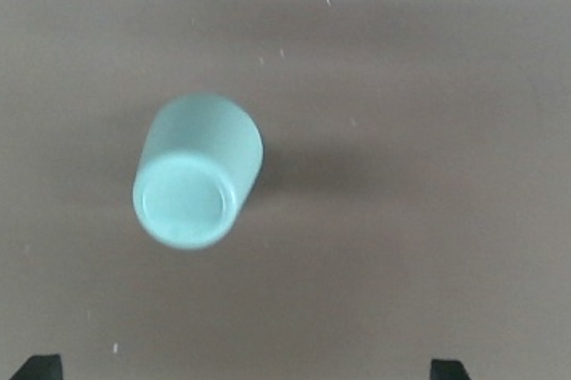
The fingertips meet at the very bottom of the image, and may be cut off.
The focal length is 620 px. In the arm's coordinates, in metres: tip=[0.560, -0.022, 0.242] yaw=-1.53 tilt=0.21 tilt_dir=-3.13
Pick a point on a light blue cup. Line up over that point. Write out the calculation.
Light blue cup: pixel (199, 169)
Spot straight below the gripper: (275, 116)
Gap right in the picture ~ -0.036 m
Gap up in the picture ~ -0.003 m
Picture right, in the arm's axes = (cos(yaw), sin(yaw)) = (cos(-1.53), sin(-1.53)) = (0.041, -0.999)
Picture up, in the arm's axes = (-sin(yaw), cos(yaw)) = (0.999, 0.041)
Move = gap right * picture right + gap up * picture up = -0.036 * (0.041, -0.999) + (-0.003) * (0.999, 0.041) = (-0.004, 0.036) m
New position = tip + move = (0.560, -0.022) + (-0.004, 0.036) = (0.556, 0.014) m
Distance to move = sqrt((-0.004)**2 + 0.036**2) = 0.036 m
Lined up before moving (within 0.02 m)? 0.036 >= 0.02, so no
